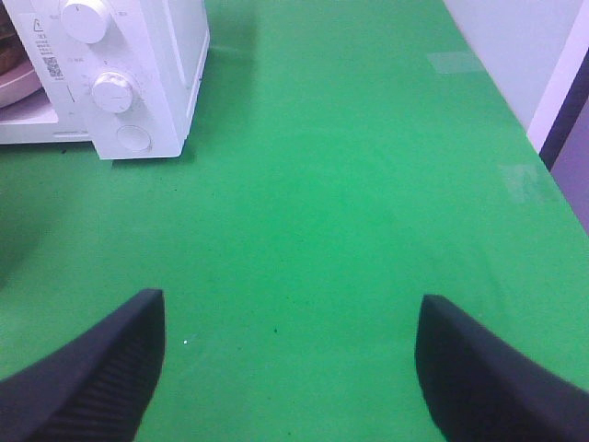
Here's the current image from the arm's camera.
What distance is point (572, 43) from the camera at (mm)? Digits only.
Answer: 490
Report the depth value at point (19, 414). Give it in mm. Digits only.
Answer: 60
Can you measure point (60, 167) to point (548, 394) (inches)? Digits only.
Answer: 22.4
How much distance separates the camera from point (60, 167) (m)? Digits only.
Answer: 0.544
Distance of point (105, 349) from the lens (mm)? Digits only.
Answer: 81
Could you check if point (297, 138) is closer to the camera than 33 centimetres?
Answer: No
